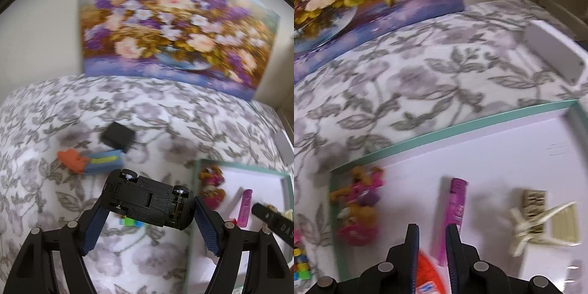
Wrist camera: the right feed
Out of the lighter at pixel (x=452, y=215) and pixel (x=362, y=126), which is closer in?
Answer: The lighter at pixel (x=452, y=215).
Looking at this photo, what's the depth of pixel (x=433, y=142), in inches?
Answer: Approximately 8 in.
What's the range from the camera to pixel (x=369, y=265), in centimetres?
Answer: Approximately 17 cm.
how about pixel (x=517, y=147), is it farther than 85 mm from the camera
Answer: Yes.
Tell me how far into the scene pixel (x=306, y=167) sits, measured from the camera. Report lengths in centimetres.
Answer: Approximately 23 cm.
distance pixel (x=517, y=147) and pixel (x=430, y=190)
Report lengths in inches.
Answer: Approximately 4 in.
